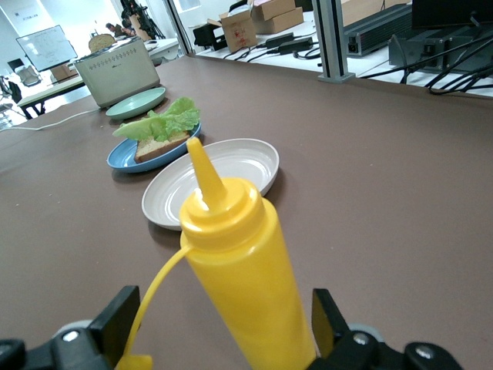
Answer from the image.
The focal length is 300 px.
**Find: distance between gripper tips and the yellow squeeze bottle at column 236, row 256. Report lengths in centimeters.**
4.4

